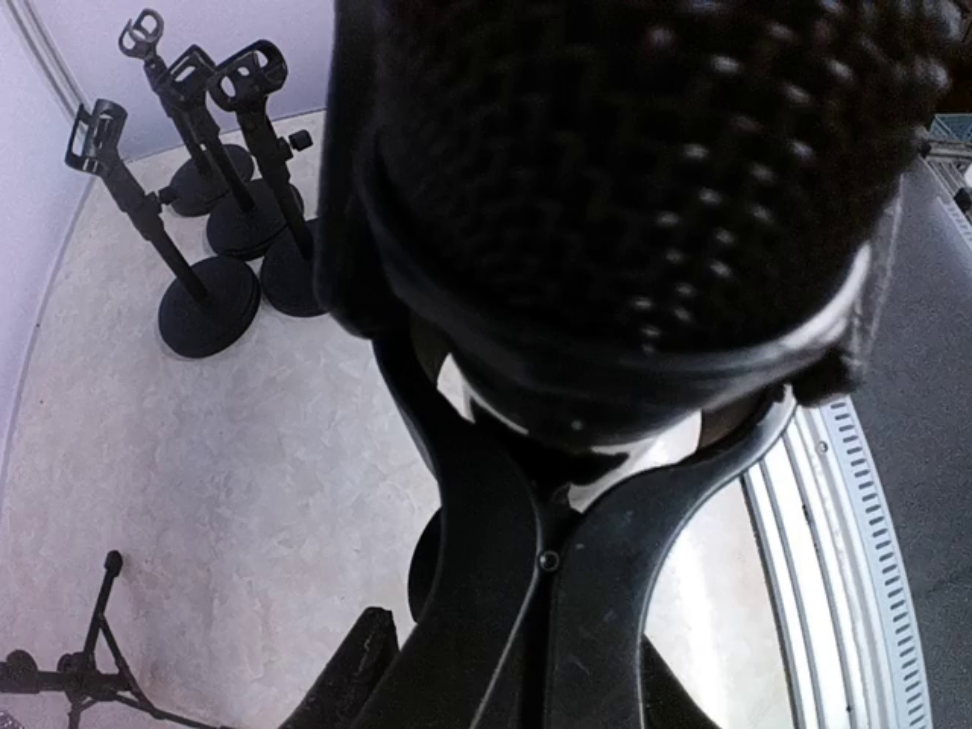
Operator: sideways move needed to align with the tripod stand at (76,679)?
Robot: My estimate is 0.283 meters to the left.
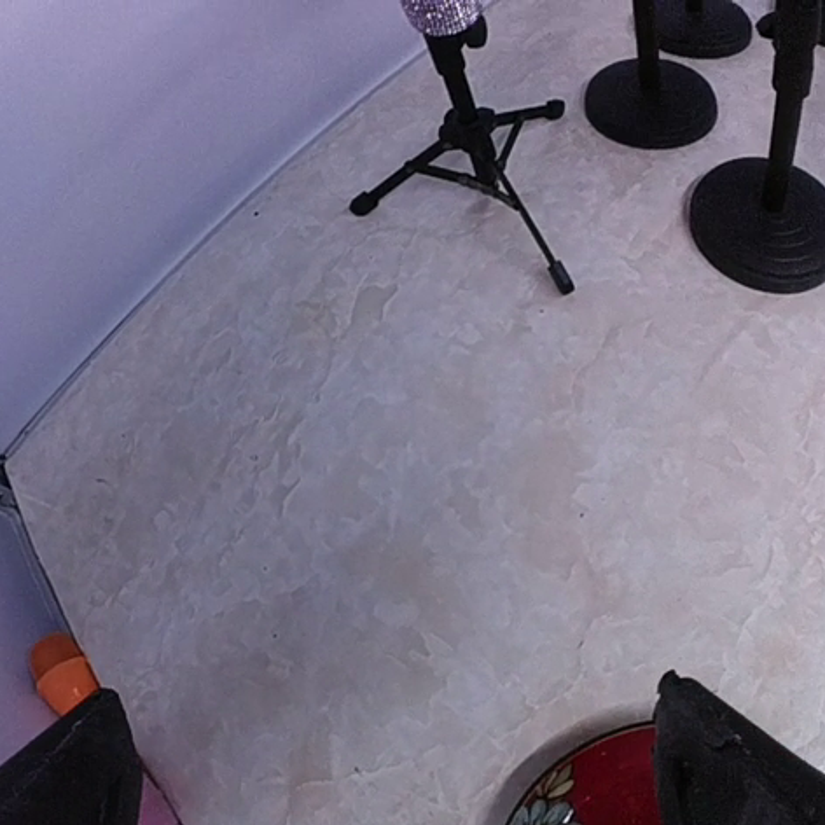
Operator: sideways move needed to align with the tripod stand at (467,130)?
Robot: My estimate is 0.053 meters to the right.
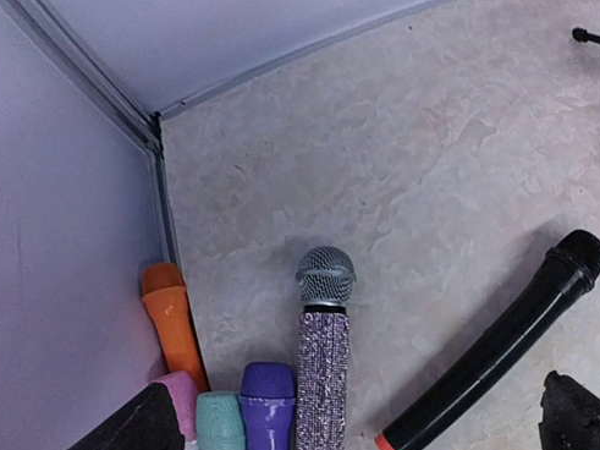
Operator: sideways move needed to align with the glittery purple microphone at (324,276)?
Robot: My estimate is 0.024 meters to the left.
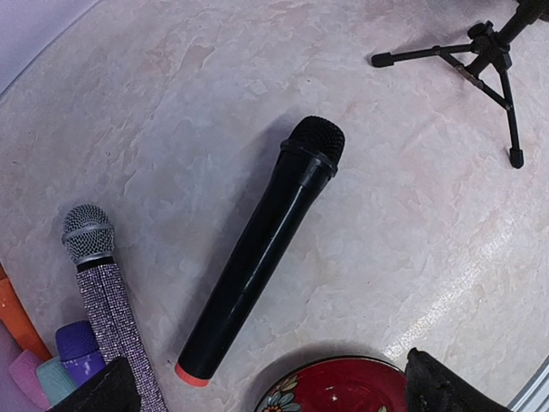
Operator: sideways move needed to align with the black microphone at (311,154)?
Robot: My estimate is 0.032 meters to the right.
